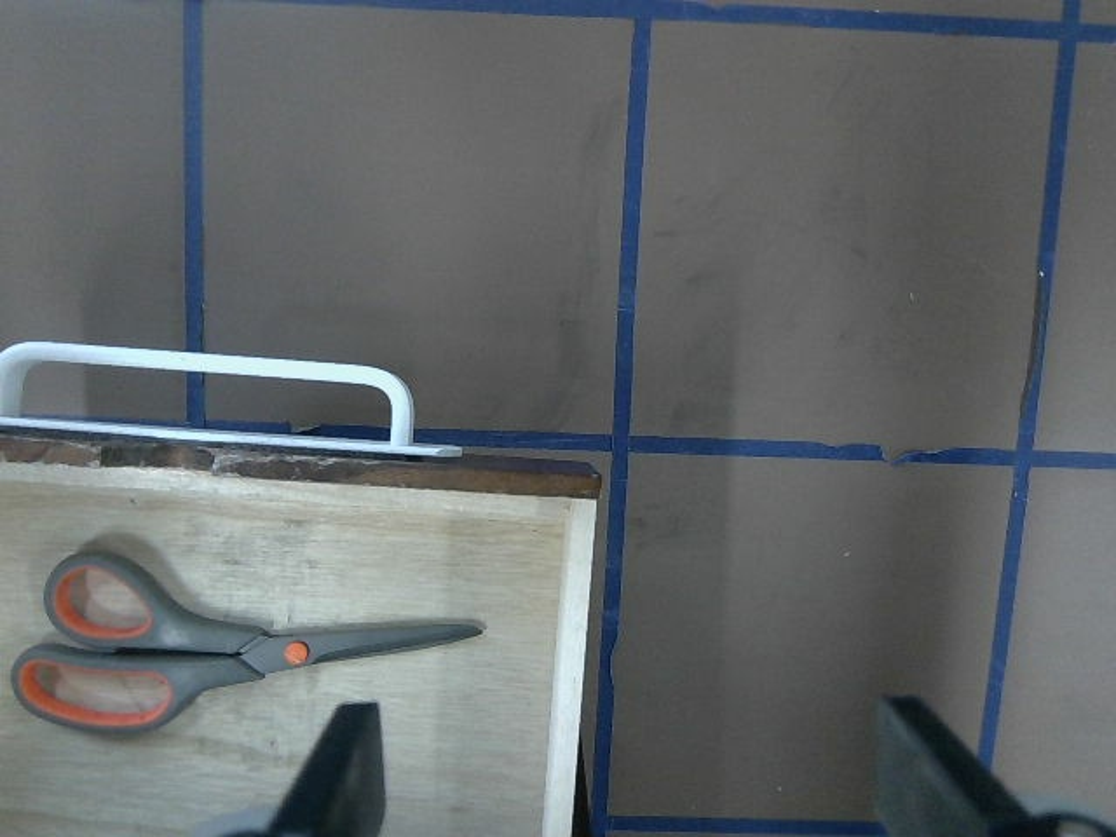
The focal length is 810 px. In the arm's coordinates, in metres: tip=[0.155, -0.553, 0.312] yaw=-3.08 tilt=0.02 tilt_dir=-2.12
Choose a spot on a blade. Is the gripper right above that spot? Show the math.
Blade: pixel (281, 653)
Spot straight below the gripper: (590, 538)
Error right in the image ≈ -0.135 m
Error up in the image ≈ -0.058 m
Image right, in the arm's axes = (cos(yaw), sin(yaw)) = (cos(-3.08), sin(-3.08)) = (-0.998, -0.062)
Image up, in the arm's axes = (-sin(yaw), cos(yaw)) = (0.062, -0.998)
Move = error right × image right + error up × image up = -0.135 × (-0.998, -0.062) + (-0.058) × (0.062, -0.998) = (0.131, 0.066) m
New position = tip + move = (0.155, -0.553) + (0.131, 0.066) = (0.286, -0.487) m
Distance to move = √(0.131² + 0.066²) = 0.147 m
Lined up (within 0.02 m)? 0.147 ≥ 0.02, so no
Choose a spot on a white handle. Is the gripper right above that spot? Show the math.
White handle: pixel (18, 358)
Spot straight below the gripper: (590, 538)
Error right in the image ≈ -0.223 m
Error up in the image ≈ 0.073 m
Image right, in the arm's axes = (cos(yaw), sin(yaw)) = (cos(-3.08), sin(-3.08)) = (-0.998, -0.062)
Image up, in the arm's axes = (-sin(yaw), cos(yaw)) = (0.062, -0.998)
Move = error right × image right + error up × image up = -0.223 × (-0.998, -0.062) + 0.073 × (0.062, -0.998) = (0.227, -0.059) m
New position = tip + move = (0.155, -0.553) + (0.227, -0.059) = (0.382, -0.612) m
Distance to move = √(0.227² + (-0.059)²) = 0.235 m
Lined up (within 0.02 m)? 0.235 ≥ 0.02, so no
